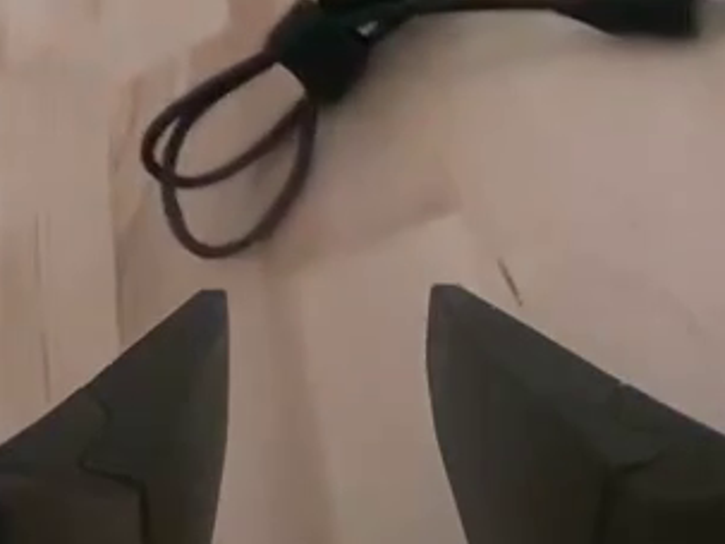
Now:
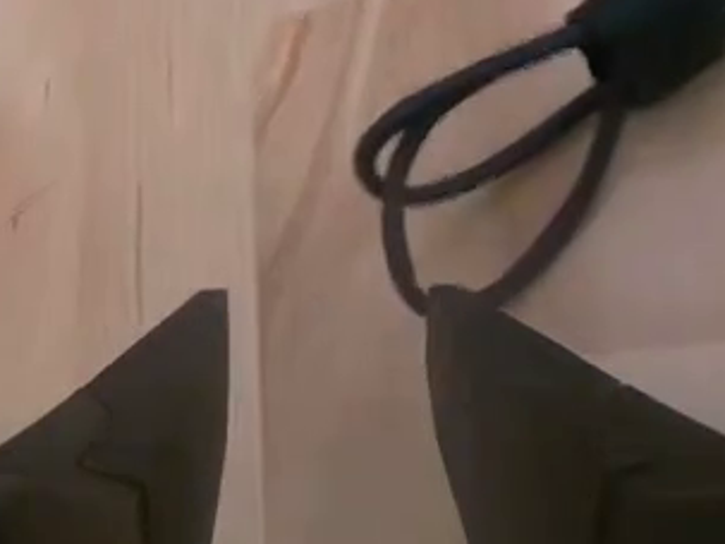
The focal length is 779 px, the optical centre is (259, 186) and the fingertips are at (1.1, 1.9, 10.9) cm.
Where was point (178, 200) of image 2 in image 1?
[64, 223]
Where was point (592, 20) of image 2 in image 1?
[271, 46]
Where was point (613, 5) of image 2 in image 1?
[289, 36]
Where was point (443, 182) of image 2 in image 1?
[218, 169]
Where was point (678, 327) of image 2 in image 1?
[359, 237]
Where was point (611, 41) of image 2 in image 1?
[290, 56]
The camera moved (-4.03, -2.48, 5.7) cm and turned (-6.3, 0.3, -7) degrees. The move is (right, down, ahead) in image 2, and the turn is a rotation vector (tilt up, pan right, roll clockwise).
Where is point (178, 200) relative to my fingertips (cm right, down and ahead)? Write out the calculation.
Match in image 1: (64, 223)
Lens distortion: small
With the camera's turn undone = (64, 223) rotated by (6.3, -0.3, 7) degrees = (61, 113)
Disparity in x = 61 − 178 = -117 px
Pixels from centre = 61 − 259 = -198 px
Depth = (focal length × move right − pixels from centre × move ahead) / disparity = (779 × (-4.03) − (-198) × 5.7) / (-117) = (-3139.37 − (-1128.6)) / (-117) = -2010.77 / (-117) = 17.2 cm
Right of the camera = (x − centre x) × depth / focal length = (178 − 259) × 17.2 / 779 = -1.8 cm
Down from the camera = (y − centre y) × depth / focal length = (200 − 186) × 17.2 / 779 = 0.3 cm
From the fingertips = (right, down, depth) − fingertips = (-1.8, 0.3, 17.2) − (1.1, 1.9, 10.9) = (-2.9, -1.6, 6.3) cm
Would the fingertips close on that exact spot? no
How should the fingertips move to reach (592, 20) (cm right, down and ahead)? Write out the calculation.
Match in image 1: (271, 46)
Lens distortion: small
With the camera's turn undone = (271, 46) rotated by (6.3, -0.3, 7) degrees = (290, -42)
Disparity in x = 290 − 592 = -302 px
Pixels from centre = 290 − 259 = 31 px
Depth = (focal length × move right − pixels from centre × move ahead) / disparity = (779 × (-4.03) − 31 × 5.7) / (-302) = (-3139.37 − 176.7) / (-302) = -3316.07 / (-302) = 11.0 cm
Right of the camera = (x − centre x) × depth / focal length = (592 − 259) × 11.0 / 779 = 4.7 cm
Down from the camera = (y − centre y) × depth / focal length = (20 − 186) × 11.0 / 779 = -2.3 cm
From the fingertips = (right, down, depth) − fingertips = (4.7, -2.3, 11.0) − (1.1, 1.9, 10.9) = (3.6, -4.2, 0.1) cm
Would the fingertips close on that exact spot? no
